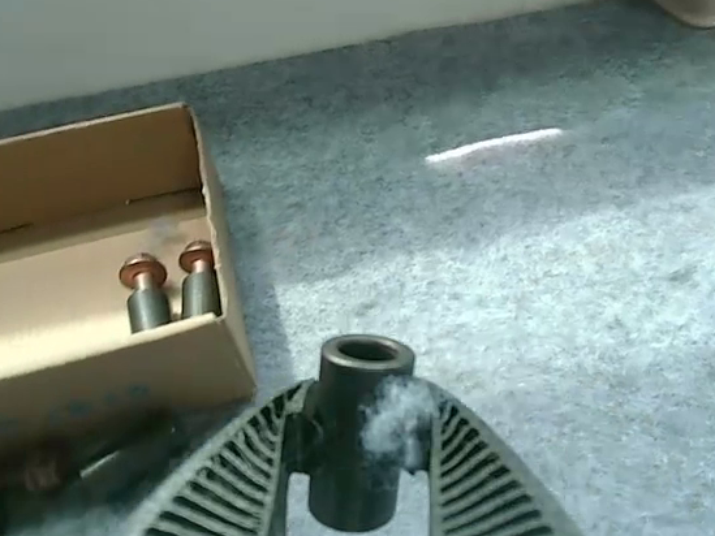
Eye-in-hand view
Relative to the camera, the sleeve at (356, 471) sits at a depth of 0.109 metres.
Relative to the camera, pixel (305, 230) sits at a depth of 0.307 metres.
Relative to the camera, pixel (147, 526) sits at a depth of 0.082 metres.
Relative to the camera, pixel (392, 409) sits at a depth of 0.107 metres.
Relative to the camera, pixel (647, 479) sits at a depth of 0.197 metres.
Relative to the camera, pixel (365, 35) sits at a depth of 0.442 metres.
